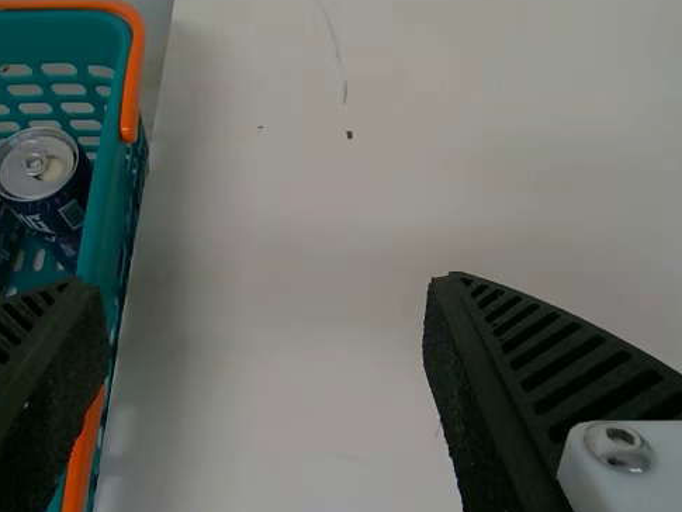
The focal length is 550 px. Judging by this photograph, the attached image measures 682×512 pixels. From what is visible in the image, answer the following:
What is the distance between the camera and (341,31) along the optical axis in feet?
1.29

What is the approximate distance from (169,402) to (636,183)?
307 mm

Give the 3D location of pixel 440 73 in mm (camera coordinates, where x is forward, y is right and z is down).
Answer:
(382, 69, -127)

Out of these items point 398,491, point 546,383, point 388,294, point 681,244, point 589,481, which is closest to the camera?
point 589,481

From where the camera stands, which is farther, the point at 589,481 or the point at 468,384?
the point at 468,384

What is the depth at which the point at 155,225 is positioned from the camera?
1.055 feet

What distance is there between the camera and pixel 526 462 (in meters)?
0.07

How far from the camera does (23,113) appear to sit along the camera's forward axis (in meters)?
0.41

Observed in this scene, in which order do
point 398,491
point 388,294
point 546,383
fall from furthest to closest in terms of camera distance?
point 388,294 → point 398,491 → point 546,383

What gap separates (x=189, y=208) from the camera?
12.89 inches

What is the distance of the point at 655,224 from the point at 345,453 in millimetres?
230

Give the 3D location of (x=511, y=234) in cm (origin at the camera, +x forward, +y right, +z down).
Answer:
(33.2, 10.0, -1.3)

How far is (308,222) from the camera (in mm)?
327

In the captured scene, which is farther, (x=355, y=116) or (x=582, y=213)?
(x=355, y=116)

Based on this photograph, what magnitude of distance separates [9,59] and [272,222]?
23.1cm

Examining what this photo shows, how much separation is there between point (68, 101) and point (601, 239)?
0.38 meters

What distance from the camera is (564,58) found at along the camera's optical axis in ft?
1.29

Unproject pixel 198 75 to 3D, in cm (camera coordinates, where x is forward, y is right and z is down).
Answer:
(37.2, -9.9, -12.6)

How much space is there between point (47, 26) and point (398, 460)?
345mm

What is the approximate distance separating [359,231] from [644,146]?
19.7 cm

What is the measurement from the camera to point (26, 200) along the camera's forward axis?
0.31 metres

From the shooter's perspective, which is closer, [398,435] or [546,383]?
[546,383]

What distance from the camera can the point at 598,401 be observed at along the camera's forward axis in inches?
3.23
